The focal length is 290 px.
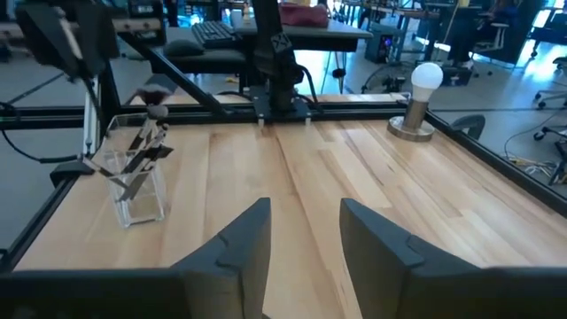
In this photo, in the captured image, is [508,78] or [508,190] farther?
[508,78]

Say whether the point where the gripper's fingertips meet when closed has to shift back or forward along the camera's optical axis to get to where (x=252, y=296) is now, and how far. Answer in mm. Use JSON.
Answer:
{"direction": "back", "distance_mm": 40}

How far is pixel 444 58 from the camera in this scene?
4.185m

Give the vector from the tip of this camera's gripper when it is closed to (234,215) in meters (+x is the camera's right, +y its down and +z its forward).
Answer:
(-0.074, 0.055, 0.285)

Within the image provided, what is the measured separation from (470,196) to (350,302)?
11.77 inches

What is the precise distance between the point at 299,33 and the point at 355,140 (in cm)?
49.6

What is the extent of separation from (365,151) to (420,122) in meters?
0.166

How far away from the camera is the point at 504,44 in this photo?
413.5cm

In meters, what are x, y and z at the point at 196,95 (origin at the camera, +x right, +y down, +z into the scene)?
(-0.174, -0.137, 0.591)

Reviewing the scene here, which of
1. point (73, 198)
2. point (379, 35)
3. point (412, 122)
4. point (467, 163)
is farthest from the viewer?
point (379, 35)

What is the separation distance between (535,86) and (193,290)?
5.488 m

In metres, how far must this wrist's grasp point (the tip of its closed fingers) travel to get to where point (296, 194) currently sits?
0.333

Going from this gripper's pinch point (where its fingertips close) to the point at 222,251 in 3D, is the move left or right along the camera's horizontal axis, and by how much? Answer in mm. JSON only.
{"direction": "left", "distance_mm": 24}

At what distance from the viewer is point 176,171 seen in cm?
47.4

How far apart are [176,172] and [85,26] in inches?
9.90

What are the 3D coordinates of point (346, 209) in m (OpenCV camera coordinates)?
(0.022, 0.016, 0.097)

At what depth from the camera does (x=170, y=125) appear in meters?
0.616

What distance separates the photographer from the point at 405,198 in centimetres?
44.5

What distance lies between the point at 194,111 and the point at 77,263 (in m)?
0.413

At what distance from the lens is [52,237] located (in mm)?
344

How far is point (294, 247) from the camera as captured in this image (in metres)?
0.353

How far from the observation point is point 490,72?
4.401 m

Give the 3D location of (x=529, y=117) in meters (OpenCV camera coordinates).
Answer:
(2.647, -0.472, 3.035)

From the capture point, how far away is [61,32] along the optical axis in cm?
25.6

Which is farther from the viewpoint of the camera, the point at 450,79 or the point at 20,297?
the point at 450,79

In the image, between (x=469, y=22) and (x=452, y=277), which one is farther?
(x=469, y=22)

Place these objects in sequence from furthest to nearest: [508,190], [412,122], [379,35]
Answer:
[379,35] > [412,122] > [508,190]
